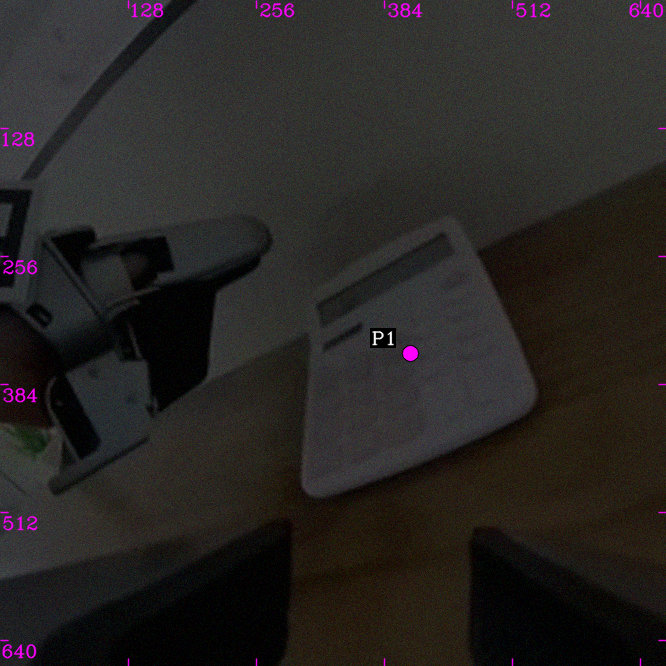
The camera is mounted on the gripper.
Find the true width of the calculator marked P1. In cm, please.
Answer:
~12.1 cm
